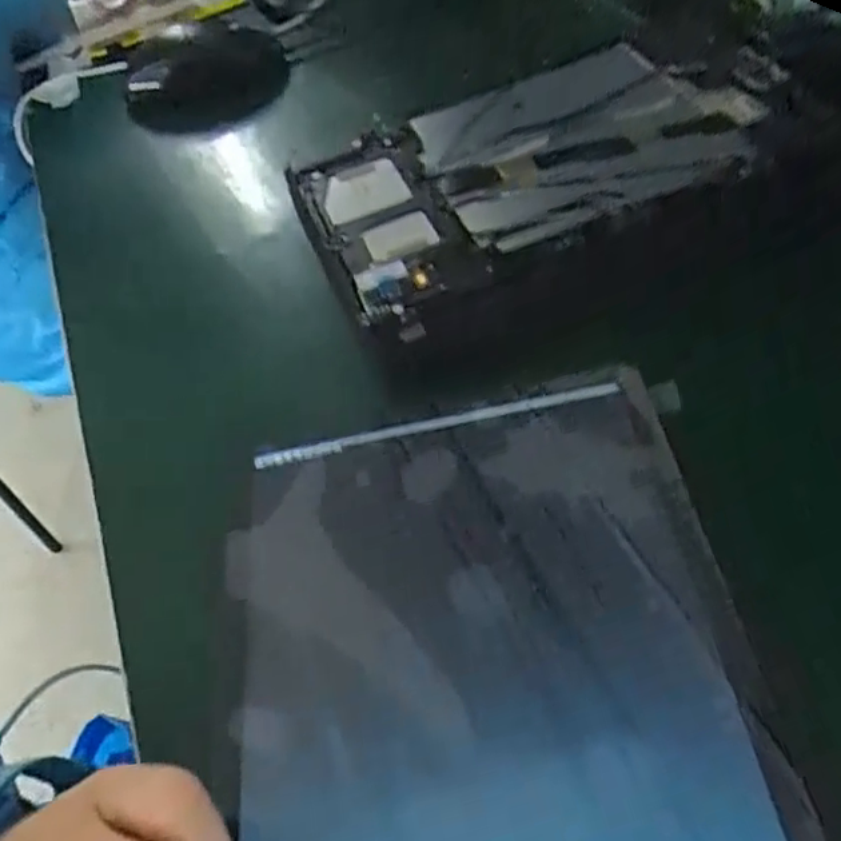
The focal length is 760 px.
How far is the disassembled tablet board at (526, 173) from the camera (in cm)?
37.5
